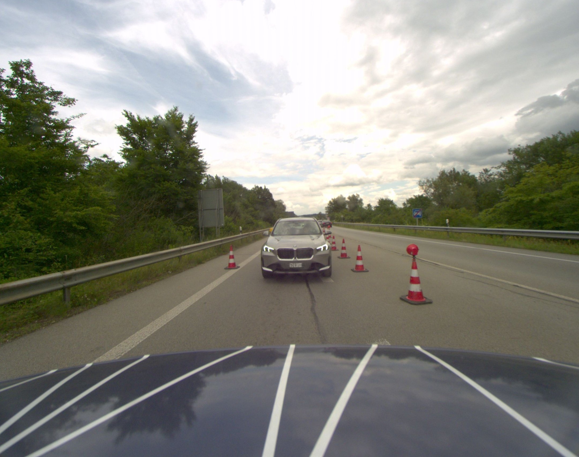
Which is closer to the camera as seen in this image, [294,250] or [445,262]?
[294,250]

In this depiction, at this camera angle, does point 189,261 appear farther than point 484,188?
No

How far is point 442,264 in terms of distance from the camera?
26.9 ft

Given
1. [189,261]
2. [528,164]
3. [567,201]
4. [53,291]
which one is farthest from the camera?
[528,164]

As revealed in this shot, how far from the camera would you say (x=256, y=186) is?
5079 cm

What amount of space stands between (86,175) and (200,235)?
31.1 feet

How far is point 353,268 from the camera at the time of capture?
8.12 m

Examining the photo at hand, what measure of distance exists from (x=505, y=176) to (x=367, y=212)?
1200 inches

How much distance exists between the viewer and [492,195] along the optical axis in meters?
51.9

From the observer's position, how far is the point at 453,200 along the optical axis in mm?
41759

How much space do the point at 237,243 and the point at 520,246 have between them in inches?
593

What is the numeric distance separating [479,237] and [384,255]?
941 cm

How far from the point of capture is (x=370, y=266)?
833cm

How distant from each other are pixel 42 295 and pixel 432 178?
5149cm

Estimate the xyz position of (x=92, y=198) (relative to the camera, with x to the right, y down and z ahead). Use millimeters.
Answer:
(-5980, -912, 7473)

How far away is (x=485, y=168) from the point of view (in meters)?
61.2

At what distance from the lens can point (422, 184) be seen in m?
47.1

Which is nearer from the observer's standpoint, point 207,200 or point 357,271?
point 357,271

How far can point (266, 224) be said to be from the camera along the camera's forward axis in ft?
138

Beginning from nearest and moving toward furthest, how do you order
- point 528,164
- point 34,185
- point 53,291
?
point 53,291 → point 34,185 → point 528,164

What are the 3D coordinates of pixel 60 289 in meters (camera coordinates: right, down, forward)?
(-4.08, 1.09, 4.42)

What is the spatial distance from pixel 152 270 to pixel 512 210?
20276 mm

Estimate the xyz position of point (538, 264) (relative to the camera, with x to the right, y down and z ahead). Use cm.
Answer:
(794, 115, 766)
